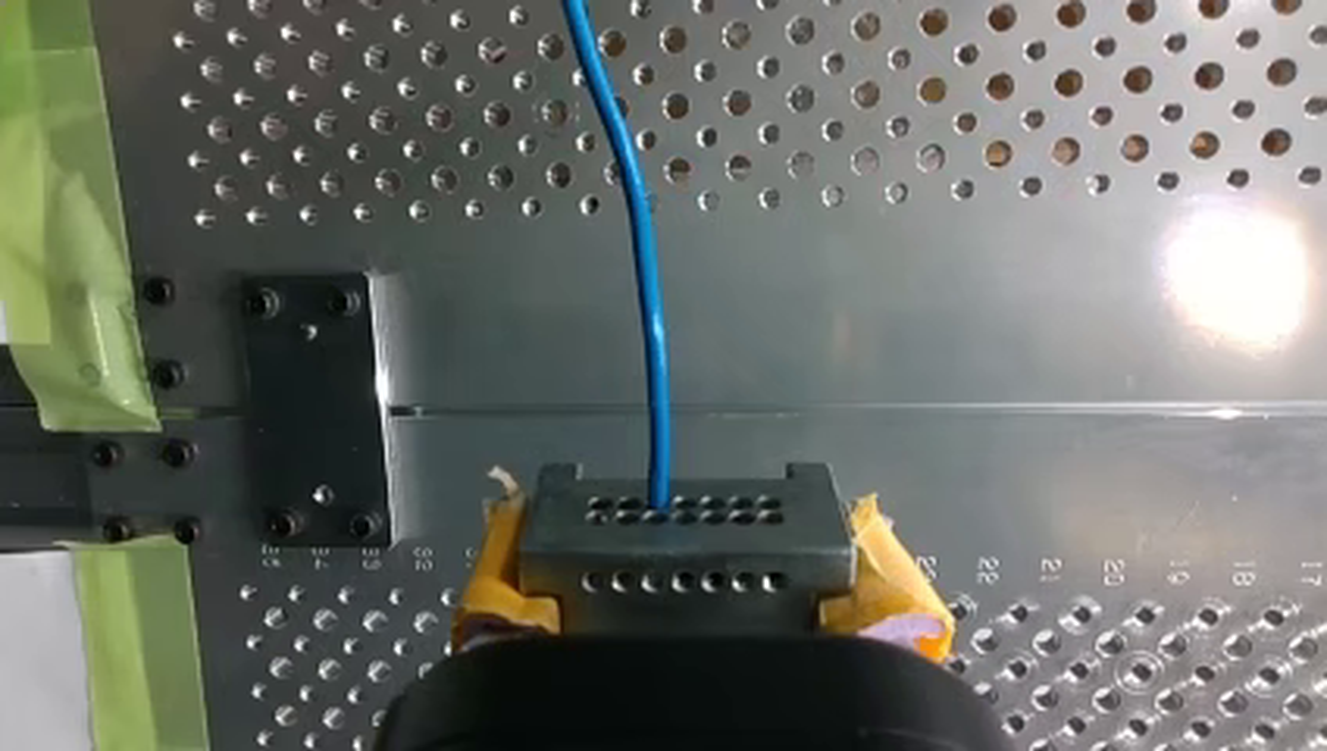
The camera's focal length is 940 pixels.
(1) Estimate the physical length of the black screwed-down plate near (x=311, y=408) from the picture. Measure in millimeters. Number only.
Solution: 98
